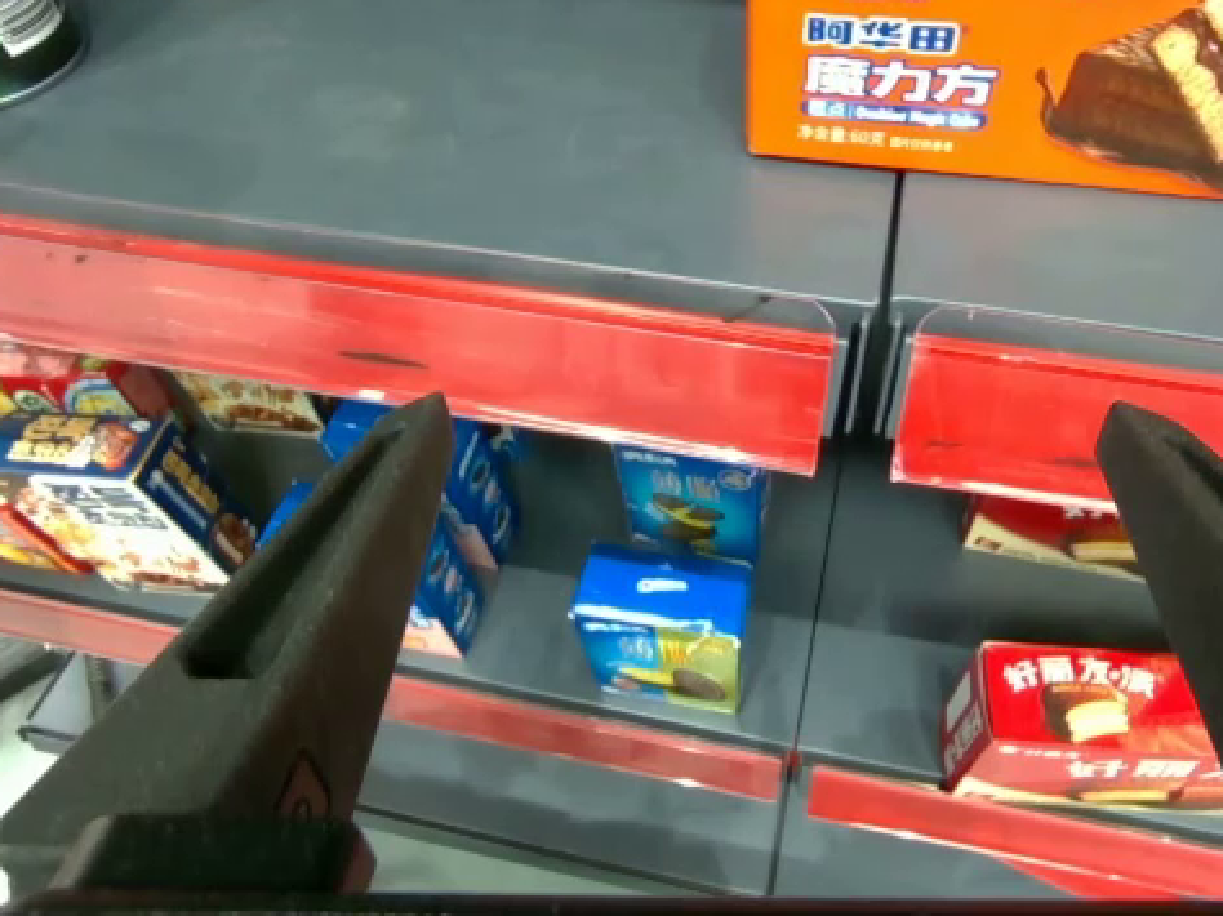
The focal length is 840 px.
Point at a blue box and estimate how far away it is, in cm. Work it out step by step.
Pixel: (659, 610)
Endpoints: (573, 617), (742, 638)
Size in the image = sqrt((742 - 573)^2 + (638 - 617)^2) = 170 px
Physical size: about 9.7 cm
Depth = focal length * physical size / size in the image = 840 * 9.7 / 170 = 47.9 cm
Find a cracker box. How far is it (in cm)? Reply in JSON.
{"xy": [1072, 721], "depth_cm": 45.2}
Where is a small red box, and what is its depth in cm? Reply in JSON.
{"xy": [6, 378], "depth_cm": 58.0}
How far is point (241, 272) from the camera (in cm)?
23.8
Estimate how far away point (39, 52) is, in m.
0.27
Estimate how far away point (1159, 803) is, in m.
0.49
